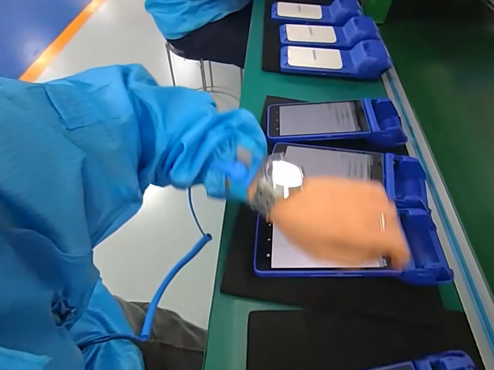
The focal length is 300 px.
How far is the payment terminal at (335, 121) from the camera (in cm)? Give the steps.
Edges: (265, 124), (401, 124)
True size ≈ 22.9 cm
Apparent size = 401 - 265 = 136 px
Depth = focal length · true size / apparent size = 300 · 22.9 / 136 = 50.5 cm
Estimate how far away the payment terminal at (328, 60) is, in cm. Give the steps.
Edges: (280, 60), (390, 60)
True size ≈ 23.4 cm
Apparent size = 390 - 280 = 110 px
Depth = focal length · true size / apparent size = 300 · 23.4 / 110 = 63.8 cm
